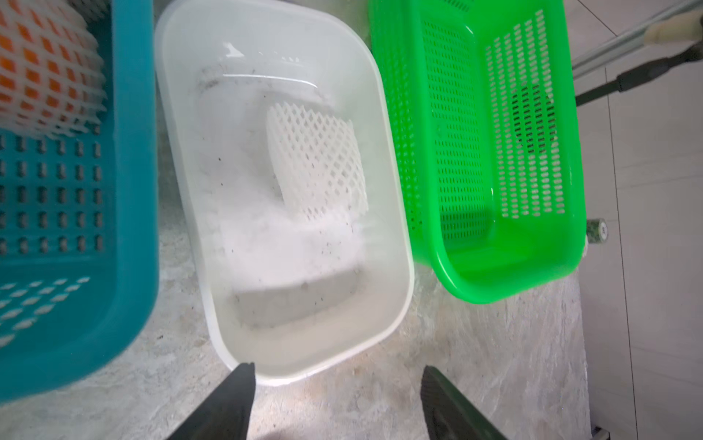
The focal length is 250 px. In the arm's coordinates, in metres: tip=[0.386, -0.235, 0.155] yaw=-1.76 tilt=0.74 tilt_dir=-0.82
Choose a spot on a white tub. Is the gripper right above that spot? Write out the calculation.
White tub: at (403, 267)
Where the gripper would land: (268, 308)
Error right in the picture ~ 0.104 m
Error up in the picture ~ 0.032 m
Picture right, in the arm's axes = (cos(yaw), sin(yaw)) = (cos(-1.76), sin(-1.76)) = (-0.188, -0.982)
Picture up, in the arm's axes = (-sin(yaw), cos(yaw)) = (0.982, -0.188)
Move = error right * picture right + error up * picture up = 0.104 * (-0.188, -0.982) + 0.032 * (0.982, -0.188) = (0.012, -0.108) m
Goal = tip + move = (0.386, -0.235) + (0.012, -0.108) = (0.398, -0.343) m
Length of the move = sqrt(0.012**2 + (-0.108)**2) = 0.109 m
Lined up (within 0.02 m)? 0.109 >= 0.02, so no
